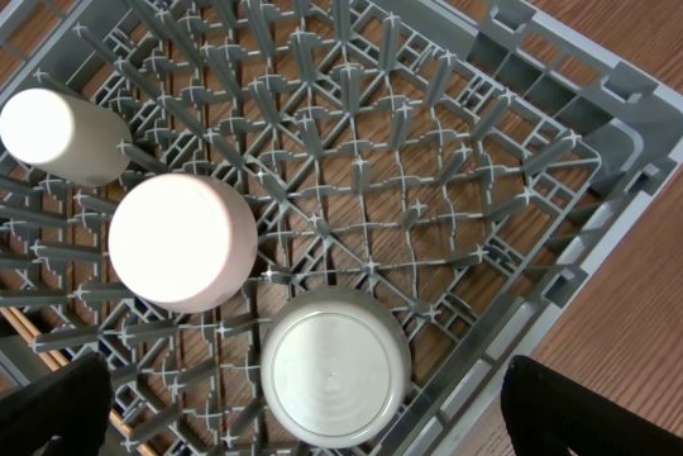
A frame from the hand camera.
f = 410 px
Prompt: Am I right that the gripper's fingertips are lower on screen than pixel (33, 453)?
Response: No.

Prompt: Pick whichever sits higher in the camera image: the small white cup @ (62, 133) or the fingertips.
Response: The small white cup @ (62, 133) is higher in the camera image.

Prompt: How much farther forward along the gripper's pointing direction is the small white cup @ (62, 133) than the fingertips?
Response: It's 23.1 cm.

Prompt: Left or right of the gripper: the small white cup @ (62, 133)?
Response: Left, I think.

